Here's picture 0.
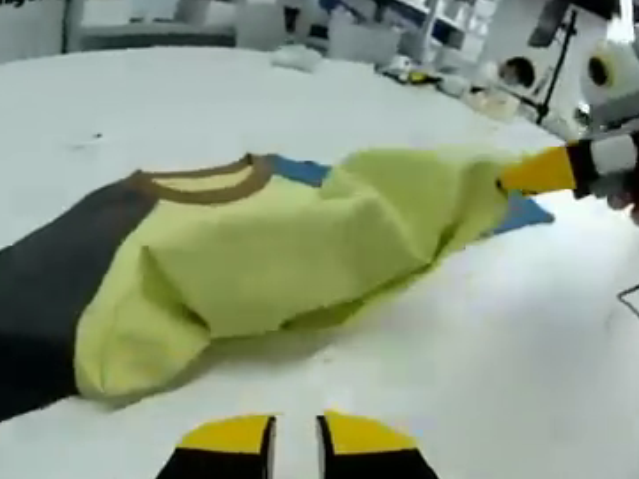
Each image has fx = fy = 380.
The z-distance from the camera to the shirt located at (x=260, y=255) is 18.6 cm.
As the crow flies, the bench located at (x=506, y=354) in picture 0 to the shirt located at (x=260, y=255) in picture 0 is 19.4 cm.
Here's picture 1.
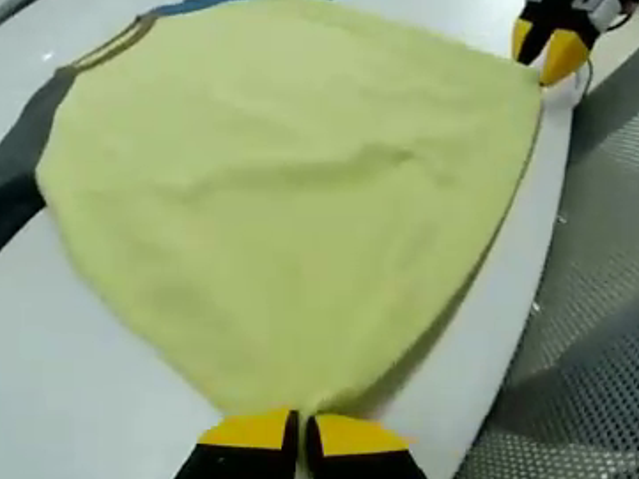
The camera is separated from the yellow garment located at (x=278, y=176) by 20.1 cm.
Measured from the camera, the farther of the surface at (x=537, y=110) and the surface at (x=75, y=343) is the surface at (x=537, y=110).
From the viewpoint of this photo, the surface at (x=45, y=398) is 13.9 cm away.
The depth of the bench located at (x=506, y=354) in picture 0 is 24.4 cm.
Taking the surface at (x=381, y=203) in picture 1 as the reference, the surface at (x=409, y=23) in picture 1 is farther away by 11.9 cm.
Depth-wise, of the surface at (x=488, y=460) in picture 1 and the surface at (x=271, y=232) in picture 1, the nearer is the surface at (x=488, y=460) in picture 1.
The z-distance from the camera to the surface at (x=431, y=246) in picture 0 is 21.2 cm.
